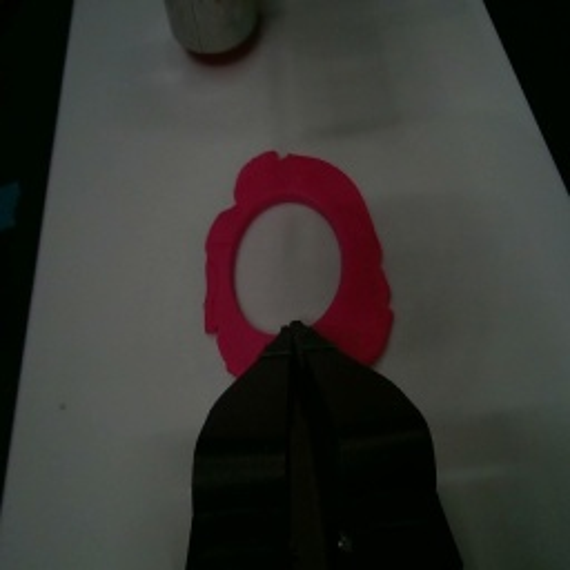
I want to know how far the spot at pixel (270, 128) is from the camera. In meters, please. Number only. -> 0.185
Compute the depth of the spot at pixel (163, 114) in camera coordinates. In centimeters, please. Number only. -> 19.4
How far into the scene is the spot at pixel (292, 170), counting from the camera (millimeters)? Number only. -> 174
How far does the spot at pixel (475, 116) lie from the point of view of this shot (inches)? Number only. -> 7.1
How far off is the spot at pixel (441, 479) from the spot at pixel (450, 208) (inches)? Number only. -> 3.6
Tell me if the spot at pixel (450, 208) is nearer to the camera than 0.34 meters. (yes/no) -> yes
